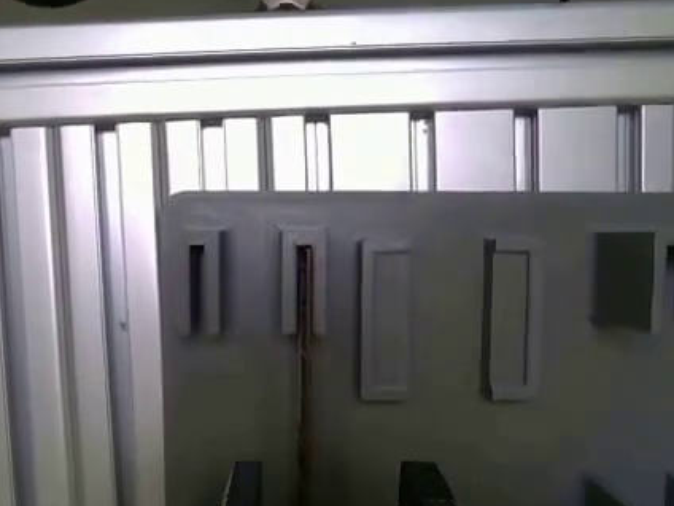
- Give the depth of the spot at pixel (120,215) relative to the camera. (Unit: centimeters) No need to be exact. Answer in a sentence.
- The spot at pixel (120,215) has a depth from the camera of 23cm.
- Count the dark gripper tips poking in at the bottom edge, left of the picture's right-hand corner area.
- Two gripper tips
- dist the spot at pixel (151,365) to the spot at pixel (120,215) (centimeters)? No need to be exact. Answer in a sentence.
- As the crow flies, the spot at pixel (151,365) to the spot at pixel (120,215) is 6cm.
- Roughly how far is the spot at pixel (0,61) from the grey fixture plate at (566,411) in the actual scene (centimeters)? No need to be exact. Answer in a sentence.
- The direct distance between the spot at pixel (0,61) and the grey fixture plate at (566,411) works out to 25cm.
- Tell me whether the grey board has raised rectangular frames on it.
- Yes, several raised rectangular frames stick out from the board.
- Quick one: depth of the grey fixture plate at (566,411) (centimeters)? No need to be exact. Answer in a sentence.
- The distance from the camera to the grey fixture plate at (566,411) is 24cm.
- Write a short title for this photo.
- Slotted grey board against metal rails
